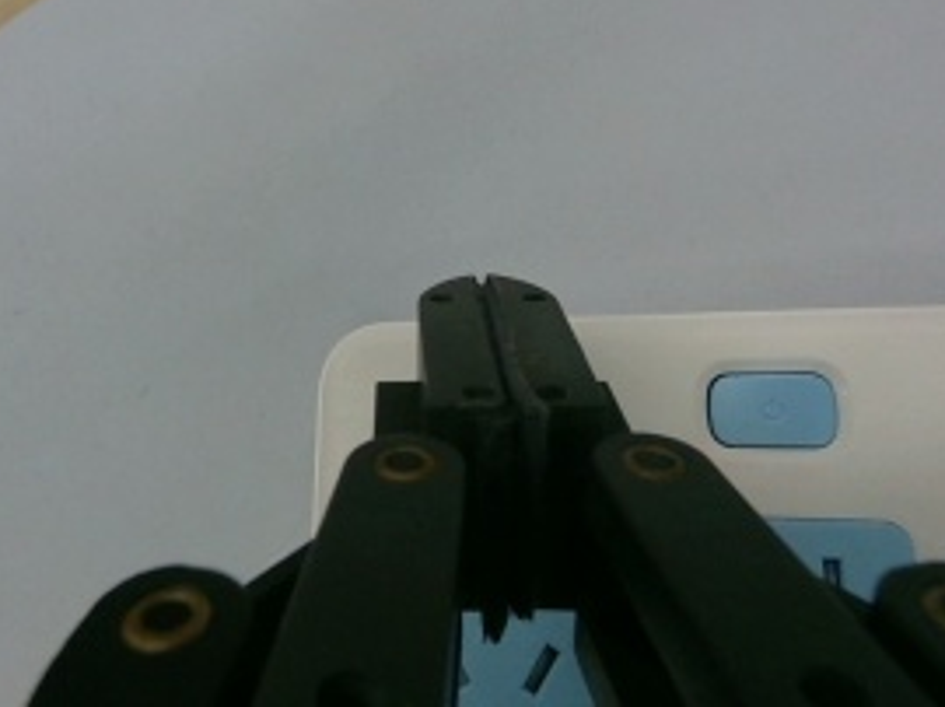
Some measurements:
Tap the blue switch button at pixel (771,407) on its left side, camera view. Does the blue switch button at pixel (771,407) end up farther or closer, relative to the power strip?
Closer
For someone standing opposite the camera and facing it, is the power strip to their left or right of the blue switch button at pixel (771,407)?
Left
